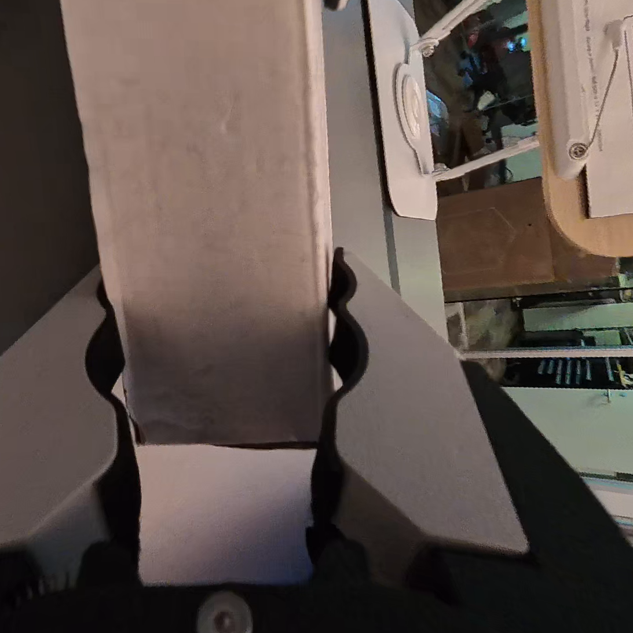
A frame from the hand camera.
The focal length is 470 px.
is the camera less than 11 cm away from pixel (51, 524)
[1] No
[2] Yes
[2] Yes
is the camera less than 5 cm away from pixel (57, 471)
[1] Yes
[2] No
[2] No
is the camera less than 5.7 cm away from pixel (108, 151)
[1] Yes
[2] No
[2] No
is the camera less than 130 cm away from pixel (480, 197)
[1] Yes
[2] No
[2] No
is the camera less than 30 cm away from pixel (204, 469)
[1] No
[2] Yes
[2] Yes
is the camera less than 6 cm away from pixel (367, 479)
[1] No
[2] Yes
[1] No
